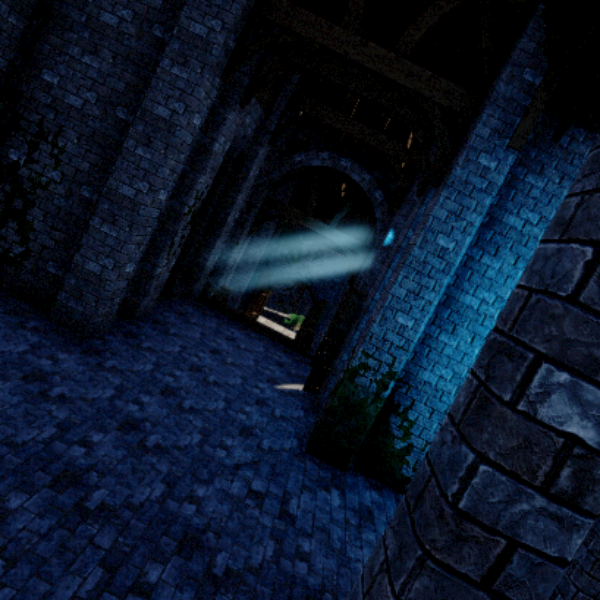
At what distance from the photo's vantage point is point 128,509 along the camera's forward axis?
524cm

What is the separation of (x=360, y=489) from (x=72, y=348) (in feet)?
17.9

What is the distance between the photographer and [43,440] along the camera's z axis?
5.63 meters

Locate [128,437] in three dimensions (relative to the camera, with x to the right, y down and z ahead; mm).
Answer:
(-2304, 1841, 6458)

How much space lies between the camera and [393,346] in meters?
8.12

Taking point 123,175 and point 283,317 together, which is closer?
point 123,175

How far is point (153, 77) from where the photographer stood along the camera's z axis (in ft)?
26.9

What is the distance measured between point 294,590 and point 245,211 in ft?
43.3

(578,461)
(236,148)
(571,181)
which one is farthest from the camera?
(236,148)

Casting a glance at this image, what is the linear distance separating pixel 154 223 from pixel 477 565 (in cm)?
835

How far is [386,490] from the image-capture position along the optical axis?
863 centimetres

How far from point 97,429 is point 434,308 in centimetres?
564

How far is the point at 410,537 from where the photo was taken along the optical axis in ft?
5.97

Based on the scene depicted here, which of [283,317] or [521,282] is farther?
[283,317]

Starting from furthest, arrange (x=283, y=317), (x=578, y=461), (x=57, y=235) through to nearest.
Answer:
(x=283, y=317) > (x=57, y=235) > (x=578, y=461)

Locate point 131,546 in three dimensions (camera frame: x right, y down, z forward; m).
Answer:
(-1.67, 2.44, 4.81)

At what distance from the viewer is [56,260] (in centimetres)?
877

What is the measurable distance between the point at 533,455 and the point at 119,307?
9745 mm

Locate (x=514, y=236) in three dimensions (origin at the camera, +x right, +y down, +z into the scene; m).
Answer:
(3.71, -1.11, 8.00)

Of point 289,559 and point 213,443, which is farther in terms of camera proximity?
point 213,443

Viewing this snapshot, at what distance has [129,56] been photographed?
8.20 m

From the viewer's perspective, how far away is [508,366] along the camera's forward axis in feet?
5.50

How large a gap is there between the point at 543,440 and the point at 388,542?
828 millimetres
